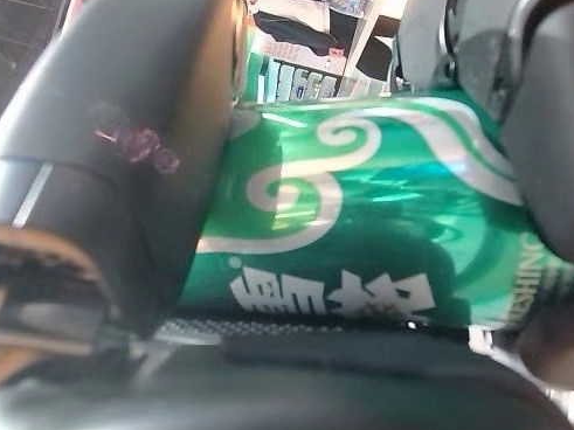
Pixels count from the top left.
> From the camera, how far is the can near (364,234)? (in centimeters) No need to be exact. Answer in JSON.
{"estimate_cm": 7}
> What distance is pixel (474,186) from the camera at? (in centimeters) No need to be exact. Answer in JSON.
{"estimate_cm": 7}
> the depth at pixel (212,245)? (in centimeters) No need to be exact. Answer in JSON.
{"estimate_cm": 7}
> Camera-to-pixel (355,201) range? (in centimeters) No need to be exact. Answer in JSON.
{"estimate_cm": 7}
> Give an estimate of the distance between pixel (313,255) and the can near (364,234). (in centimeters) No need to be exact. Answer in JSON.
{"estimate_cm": 1}
